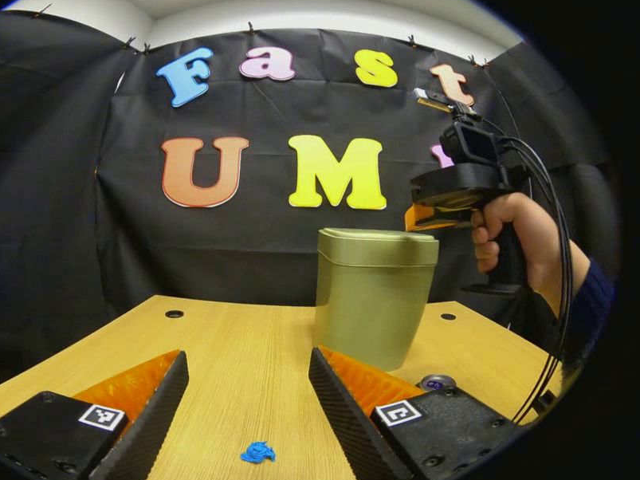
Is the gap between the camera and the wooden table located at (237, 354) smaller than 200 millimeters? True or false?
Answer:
false
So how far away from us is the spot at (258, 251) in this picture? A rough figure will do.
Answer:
784 millimeters
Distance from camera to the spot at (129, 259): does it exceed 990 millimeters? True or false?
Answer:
false
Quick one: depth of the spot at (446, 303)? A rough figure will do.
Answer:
836 millimeters
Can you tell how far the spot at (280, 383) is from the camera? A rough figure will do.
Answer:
357 millimeters
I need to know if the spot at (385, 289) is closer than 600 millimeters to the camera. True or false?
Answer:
true
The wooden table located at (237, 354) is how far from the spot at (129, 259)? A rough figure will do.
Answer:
585 millimeters
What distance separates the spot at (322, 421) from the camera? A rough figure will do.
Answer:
272 millimeters
